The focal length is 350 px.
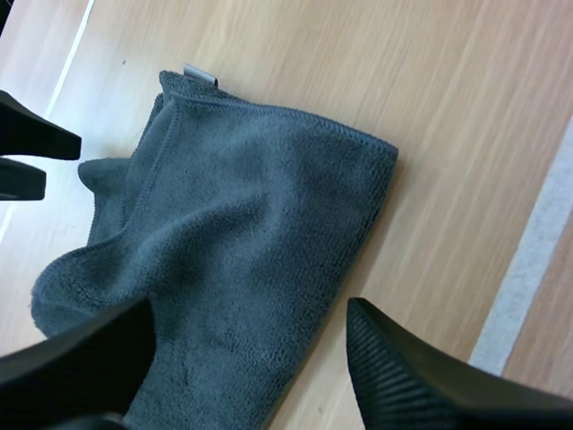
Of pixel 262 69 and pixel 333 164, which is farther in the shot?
pixel 262 69

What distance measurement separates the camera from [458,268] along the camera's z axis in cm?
15.4

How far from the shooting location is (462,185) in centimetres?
15.9

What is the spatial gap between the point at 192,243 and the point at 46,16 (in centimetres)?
42.0

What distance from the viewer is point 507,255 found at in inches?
5.73

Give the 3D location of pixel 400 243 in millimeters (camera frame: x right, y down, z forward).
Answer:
(54, 12, 168)

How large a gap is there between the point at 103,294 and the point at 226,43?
0.19m

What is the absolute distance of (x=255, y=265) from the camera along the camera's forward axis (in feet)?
0.57

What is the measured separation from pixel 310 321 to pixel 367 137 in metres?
0.09

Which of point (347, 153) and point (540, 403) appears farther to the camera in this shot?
point (347, 153)

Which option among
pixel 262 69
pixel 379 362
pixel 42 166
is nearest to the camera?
pixel 379 362

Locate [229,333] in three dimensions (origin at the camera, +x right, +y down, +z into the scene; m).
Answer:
(-0.031, 0.060, 0.181)

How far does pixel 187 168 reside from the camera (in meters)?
0.21

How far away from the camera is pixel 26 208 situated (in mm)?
358

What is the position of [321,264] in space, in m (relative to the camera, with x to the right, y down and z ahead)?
(0.016, 0.022, 0.166)

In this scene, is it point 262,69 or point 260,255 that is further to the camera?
point 262,69

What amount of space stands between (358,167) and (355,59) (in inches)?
2.92

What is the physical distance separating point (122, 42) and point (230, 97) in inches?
7.26

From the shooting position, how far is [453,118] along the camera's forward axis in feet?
0.55

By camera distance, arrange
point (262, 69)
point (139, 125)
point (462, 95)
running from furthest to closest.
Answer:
point (139, 125) → point (262, 69) → point (462, 95)

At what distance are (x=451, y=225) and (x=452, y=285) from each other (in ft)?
0.09

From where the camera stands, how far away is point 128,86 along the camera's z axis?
306mm

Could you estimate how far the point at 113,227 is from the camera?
0.792 feet
